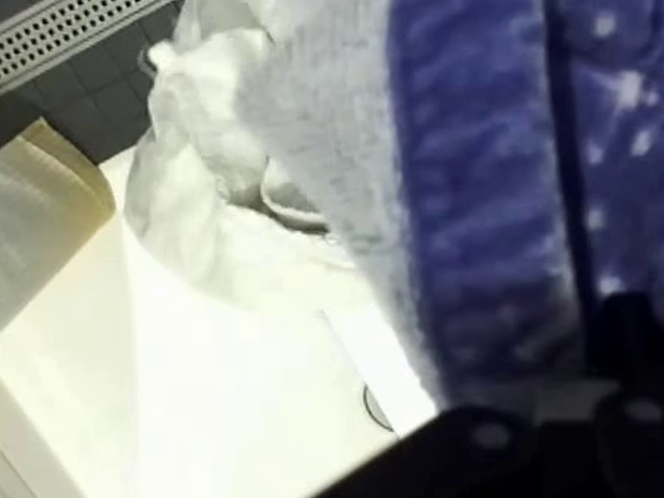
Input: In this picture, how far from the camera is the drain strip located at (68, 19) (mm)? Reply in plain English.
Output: Roughly 1420 millimeters from the viewpoint.
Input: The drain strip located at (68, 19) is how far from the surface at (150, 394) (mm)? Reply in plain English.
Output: 504 millimeters
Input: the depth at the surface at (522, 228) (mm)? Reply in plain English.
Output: The camera is 153 millimeters from the surface at (522, 228).
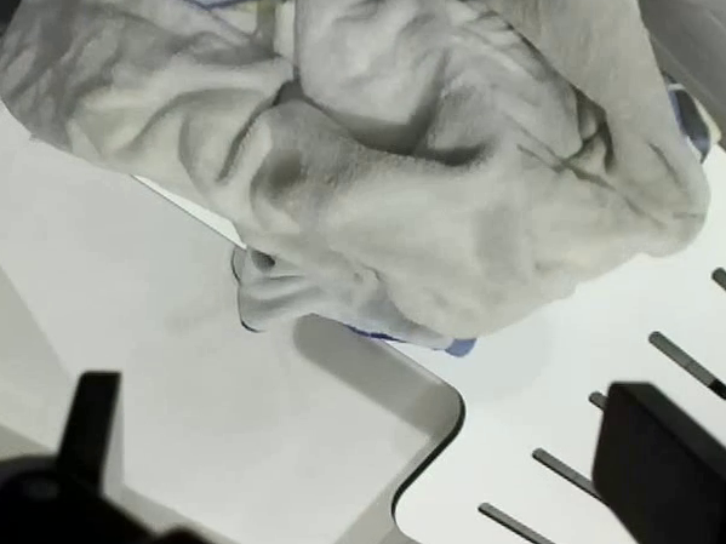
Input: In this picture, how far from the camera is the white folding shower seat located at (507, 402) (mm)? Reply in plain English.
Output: Roughly 1020 millimeters from the viewpoint.
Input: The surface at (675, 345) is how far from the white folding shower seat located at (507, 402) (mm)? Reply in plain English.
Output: 205 millimeters
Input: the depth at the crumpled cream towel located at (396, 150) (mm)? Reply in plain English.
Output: The camera is 650 millimeters from the crumpled cream towel located at (396, 150).
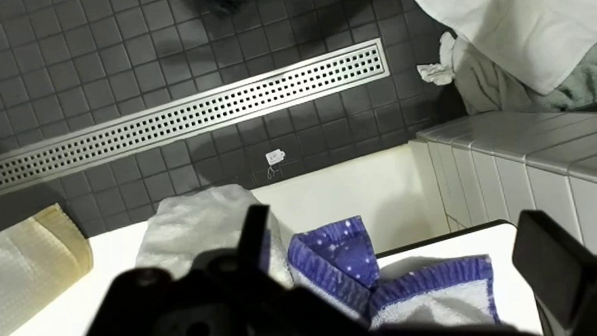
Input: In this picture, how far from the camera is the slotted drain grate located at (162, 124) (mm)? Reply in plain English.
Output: Roughly 918 millimeters from the viewpoint.
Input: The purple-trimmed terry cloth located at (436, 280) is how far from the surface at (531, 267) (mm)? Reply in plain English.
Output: 240 millimeters
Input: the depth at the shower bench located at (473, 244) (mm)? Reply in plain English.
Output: The camera is 393 millimeters from the shower bench located at (473, 244).
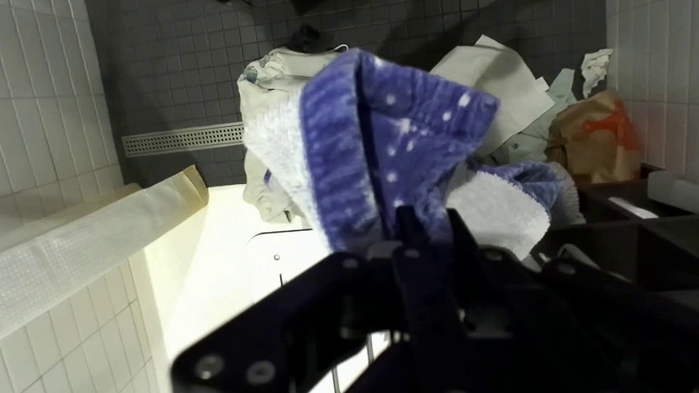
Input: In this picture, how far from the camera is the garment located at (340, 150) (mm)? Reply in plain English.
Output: Roughly 159 millimeters from the viewpoint.
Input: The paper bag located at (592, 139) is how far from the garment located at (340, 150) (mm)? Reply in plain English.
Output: 1071 millimeters
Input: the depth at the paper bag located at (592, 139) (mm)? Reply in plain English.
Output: The camera is 1045 millimeters from the paper bag located at (592, 139).
